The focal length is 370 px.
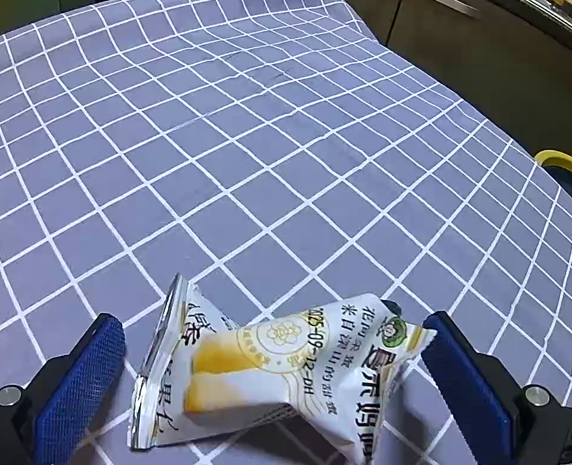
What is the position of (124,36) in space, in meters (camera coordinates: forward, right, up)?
(0.229, -0.120, 0.147)

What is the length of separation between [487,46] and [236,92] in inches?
23.97

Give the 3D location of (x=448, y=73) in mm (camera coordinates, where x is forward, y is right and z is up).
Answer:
(643, 335, 317)

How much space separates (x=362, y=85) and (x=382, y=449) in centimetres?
23.0

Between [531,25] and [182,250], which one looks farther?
[531,25]

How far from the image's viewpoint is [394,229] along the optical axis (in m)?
0.167

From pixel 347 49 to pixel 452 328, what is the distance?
0.261 m

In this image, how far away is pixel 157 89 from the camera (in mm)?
202

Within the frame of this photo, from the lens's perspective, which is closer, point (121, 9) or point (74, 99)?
point (74, 99)

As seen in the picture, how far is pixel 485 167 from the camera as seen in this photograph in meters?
0.217

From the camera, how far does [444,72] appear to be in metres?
0.649

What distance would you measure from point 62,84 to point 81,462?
217mm

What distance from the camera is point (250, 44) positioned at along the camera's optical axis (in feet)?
0.844

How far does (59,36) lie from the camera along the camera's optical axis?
0.203 meters

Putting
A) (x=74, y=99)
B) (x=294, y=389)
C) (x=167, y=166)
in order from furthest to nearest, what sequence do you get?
(x=74, y=99)
(x=167, y=166)
(x=294, y=389)

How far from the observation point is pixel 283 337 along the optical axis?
0.284ft

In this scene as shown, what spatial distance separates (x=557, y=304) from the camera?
0.158m

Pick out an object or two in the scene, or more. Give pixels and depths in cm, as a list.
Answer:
- blue checked tablecloth [211,135]: 18.3 cm
